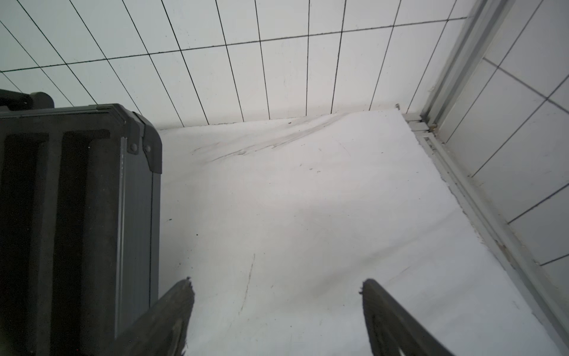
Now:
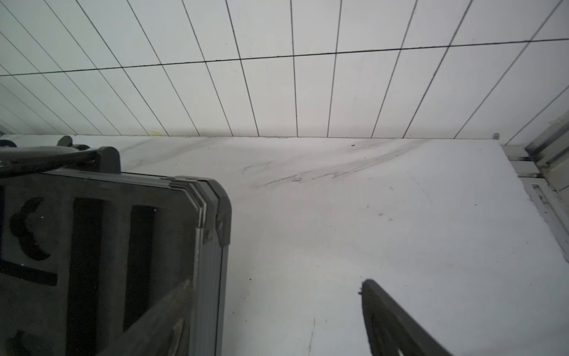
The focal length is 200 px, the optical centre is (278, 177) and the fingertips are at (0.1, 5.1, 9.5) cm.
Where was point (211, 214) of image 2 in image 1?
[136, 132]
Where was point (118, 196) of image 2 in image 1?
[50, 127]
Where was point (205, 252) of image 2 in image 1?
[131, 162]
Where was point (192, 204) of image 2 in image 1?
[117, 121]
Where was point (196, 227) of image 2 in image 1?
[120, 137]
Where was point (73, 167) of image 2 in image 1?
[5, 109]
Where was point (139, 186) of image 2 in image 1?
[69, 115]
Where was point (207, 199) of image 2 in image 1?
[134, 118]
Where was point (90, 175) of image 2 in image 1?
[22, 113]
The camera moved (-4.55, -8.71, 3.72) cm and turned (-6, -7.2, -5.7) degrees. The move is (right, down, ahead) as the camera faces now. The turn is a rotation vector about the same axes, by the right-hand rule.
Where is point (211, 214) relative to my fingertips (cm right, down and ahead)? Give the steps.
In image 1: (136, 132)
Lens distortion: small
Corrected for the turn = (136, 132) rotated by (6, 7.2, 5.7) degrees = (173, 101)
Parallax in y = 101 - 214 = -113 px
Pixels from centre = 101 - 177 = -76 px
Depth = (focal length * move down - pixels from centre * move ahead) / parallax = (200 * (-8.71) - (-76) * 3.72) / (-113) = (-1742 - (-282.72)) / (-113) = -1459.28 / (-113) = 12.9 cm
Right of the camera: about -4.3 cm
Down from the camera: about 2.2 cm
From the fingertips = (right, down, depth) - fingertips = (-4.3, 2.2, 12.9) - (0.1, 5.1, 9.5) = (-4.4, -2.9, 3.4) cm
Would closing now pinch that exact spot? no
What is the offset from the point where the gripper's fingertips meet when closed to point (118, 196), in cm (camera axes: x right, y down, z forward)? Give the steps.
In image 1: (50, 127)
Lens distortion: small
Corrected for the turn = (50, 127) rotated by (6, 7.2, 5.7) degrees = (101, 92)
Parallax in y = 92 - 196 = -104 px
Pixels from centre = 92 - 177 = -85 px
Depth = (focal length * move down - pixels from centre * move ahead) / parallax = (200 * (-8.71) - (-85) * 3.72) / (-104) = (-1742 - (-316.2)) / (-104) = -1425.8 / (-104) = 13.7 cm
Right of the camera = (x - centre x) * depth / focal length = (118 - 278) * 13.7 / 200 = -11.0 cm
Down from the camera = (y - centre y) * depth / focal length = (196 - 177) * 13.7 / 200 = 1.3 cm
From the fingertips = (right, down, depth) - fingertips = (-11.0, 1.3, 13.7) - (0.1, 5.1, 9.5) = (-11.1, -3.8, 4.2) cm
Would closing now pinch that exact spot? no
